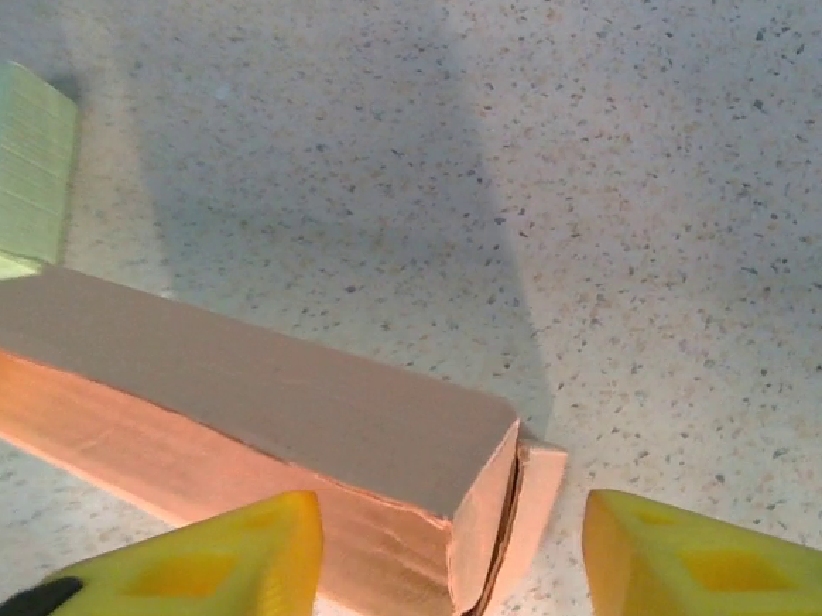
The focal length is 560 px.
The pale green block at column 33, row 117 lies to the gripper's left.
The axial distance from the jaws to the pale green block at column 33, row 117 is 23.1 cm.
